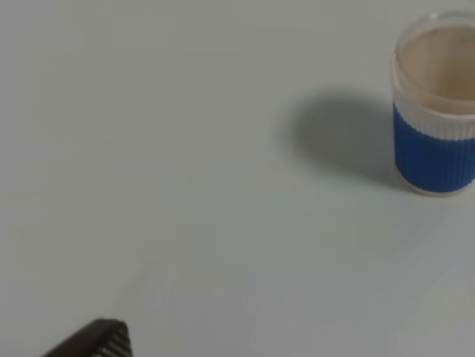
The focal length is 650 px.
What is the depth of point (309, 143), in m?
0.28
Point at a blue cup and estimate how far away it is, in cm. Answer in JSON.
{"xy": [448, 112], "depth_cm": 21.9}
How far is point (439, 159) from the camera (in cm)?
24.2
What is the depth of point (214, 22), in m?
0.32
